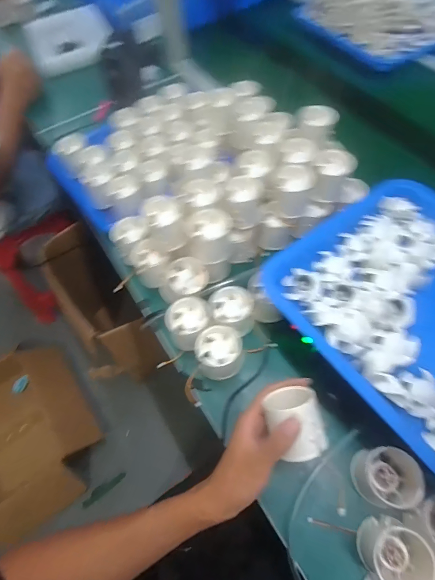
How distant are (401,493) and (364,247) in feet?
0.892

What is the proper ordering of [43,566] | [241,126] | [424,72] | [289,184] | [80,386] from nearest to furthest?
[43,566] → [289,184] → [241,126] → [424,72] → [80,386]

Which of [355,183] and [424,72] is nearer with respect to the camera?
[355,183]

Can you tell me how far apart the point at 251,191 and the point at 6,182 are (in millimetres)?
673

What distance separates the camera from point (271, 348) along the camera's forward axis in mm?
447

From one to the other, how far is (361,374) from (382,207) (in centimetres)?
23.4

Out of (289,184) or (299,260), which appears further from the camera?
(289,184)

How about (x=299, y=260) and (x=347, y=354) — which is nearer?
(x=347, y=354)

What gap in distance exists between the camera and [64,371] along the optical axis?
1.191 metres

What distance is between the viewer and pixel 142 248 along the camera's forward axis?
0.487 metres

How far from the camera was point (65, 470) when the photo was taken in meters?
1.005

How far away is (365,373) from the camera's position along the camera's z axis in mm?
331

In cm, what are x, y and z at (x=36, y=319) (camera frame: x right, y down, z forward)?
(-65.2, 10.7, 121.4)

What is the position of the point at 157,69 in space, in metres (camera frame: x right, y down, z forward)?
(-0.141, -0.520, 0.794)

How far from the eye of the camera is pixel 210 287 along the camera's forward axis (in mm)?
450

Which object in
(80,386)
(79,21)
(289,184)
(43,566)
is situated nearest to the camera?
(43,566)

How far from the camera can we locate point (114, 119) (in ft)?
2.091

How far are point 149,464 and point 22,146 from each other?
0.956 meters

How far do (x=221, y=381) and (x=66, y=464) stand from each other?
0.837 meters

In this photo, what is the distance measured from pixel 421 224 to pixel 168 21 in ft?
2.448

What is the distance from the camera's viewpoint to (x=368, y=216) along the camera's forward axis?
0.432 metres

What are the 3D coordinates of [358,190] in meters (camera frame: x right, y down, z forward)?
(0.210, -0.147, 0.502)

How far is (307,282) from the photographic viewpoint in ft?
1.313
